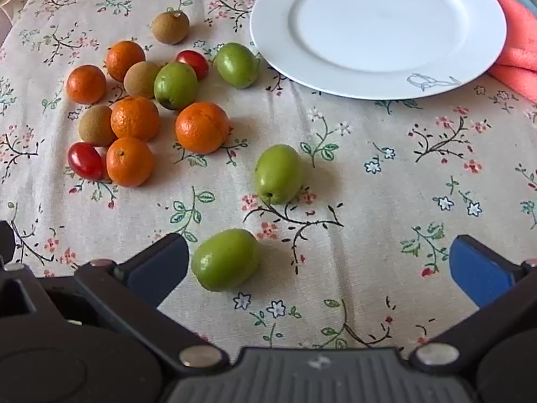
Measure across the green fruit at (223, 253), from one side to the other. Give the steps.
Actual size ≈ 2.7 cm
Edge pixels: (212, 236), (242, 283)
Size in the image = √((242 − 212)² + (283 − 236)²) = 56 px
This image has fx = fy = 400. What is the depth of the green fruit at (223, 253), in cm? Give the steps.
Depth = focal length × actual size / size in the image = 400 × 2.7 / 56 = 19.3 cm
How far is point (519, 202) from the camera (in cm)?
22.7
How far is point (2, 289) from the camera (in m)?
0.061
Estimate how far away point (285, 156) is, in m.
0.215
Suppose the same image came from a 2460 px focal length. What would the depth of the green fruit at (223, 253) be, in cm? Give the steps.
Depth = focal length × actual size / size in the image = 2460 × 2.7 / 56 = 118.6 cm
